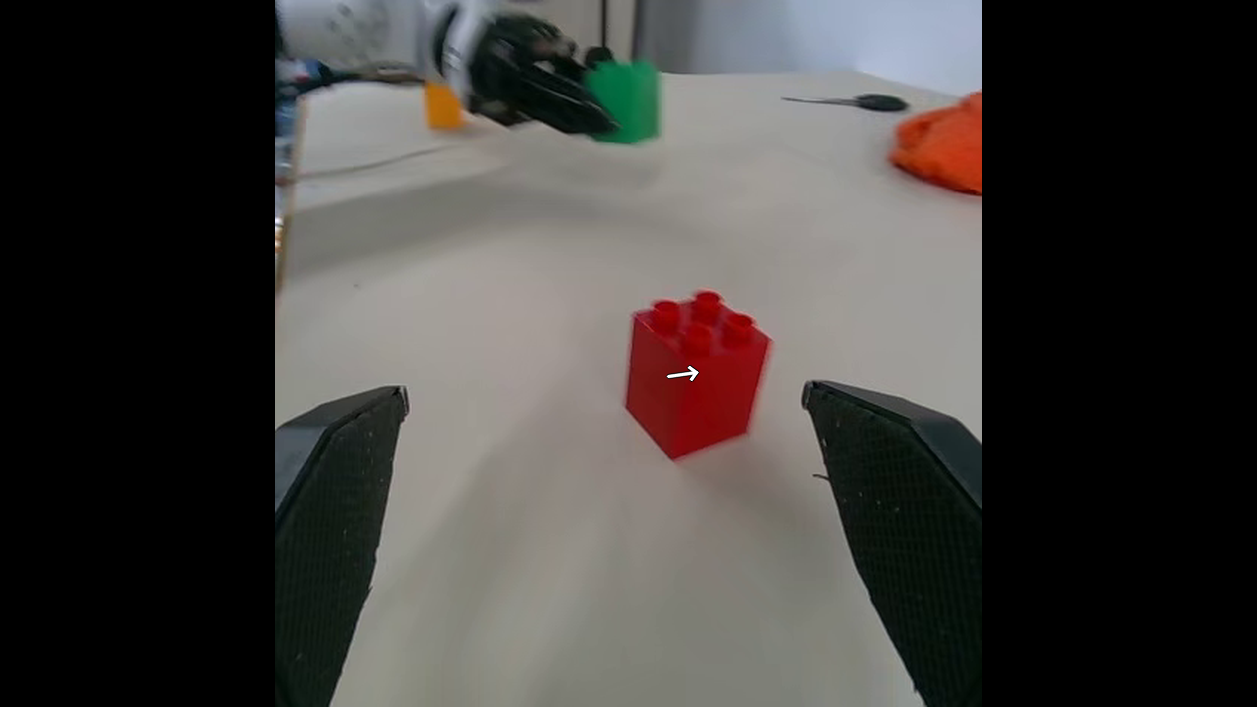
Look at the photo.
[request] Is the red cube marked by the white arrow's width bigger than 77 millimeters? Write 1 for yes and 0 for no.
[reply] 0
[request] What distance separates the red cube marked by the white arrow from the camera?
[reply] 163 millimeters.
